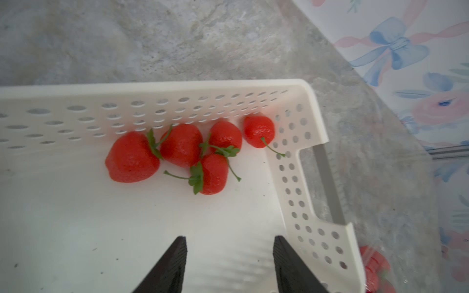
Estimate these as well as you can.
the 3d offset from hand to the red strawberry at (259, 128) in hand frame
Use cm. Number only. Use signs: + is right and up and forward.
Answer:
(+3.4, +2.1, +12.0)
how far do the fingers have to go forward to get to the white basket at (88, 230)
Use cm. Number only.
Answer:
3.1
hmm, the white basket at (88, 230)... left of my hand or right?
Answer:
left
